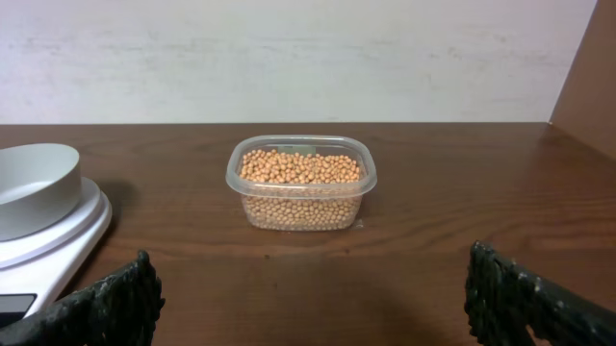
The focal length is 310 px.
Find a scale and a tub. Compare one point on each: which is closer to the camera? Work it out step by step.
Scale: pixel (66, 235), depth ~ 28.7 cm
Tub: pixel (233, 178), depth ~ 31.7 cm
Comparison: 28.7 < 31.7
Answer: scale
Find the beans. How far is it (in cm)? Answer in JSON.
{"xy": [300, 168], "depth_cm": 37.5}
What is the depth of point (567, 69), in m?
0.589
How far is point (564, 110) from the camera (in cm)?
60.7
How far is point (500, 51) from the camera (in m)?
0.564
